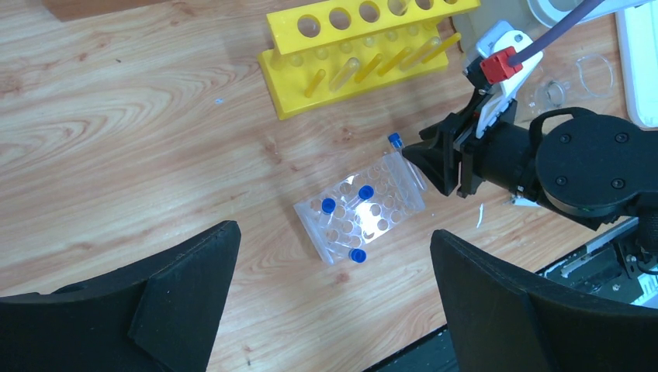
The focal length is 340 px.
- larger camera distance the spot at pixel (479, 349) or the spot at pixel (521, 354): spot at pixel (479, 349)
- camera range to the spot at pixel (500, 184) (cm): 30.1
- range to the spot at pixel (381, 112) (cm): 42.1
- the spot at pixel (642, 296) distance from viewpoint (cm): 52.7
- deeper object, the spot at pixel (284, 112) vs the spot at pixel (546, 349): spot at pixel (284, 112)
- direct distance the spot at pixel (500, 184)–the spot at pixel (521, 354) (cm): 25.3
